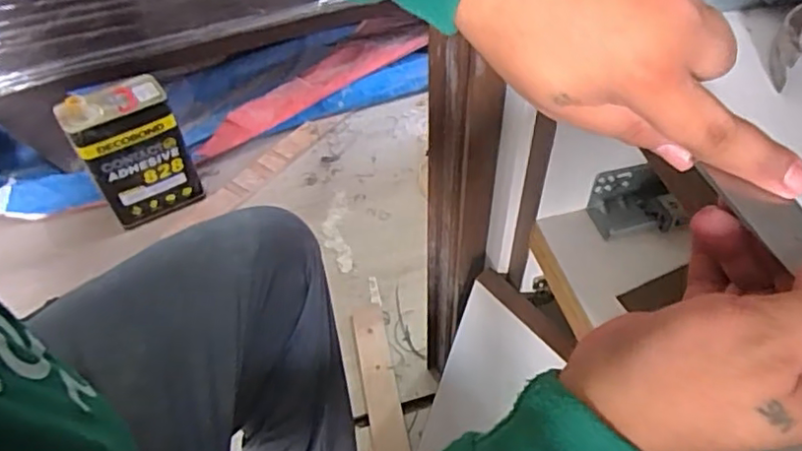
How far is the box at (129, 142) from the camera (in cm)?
114.0
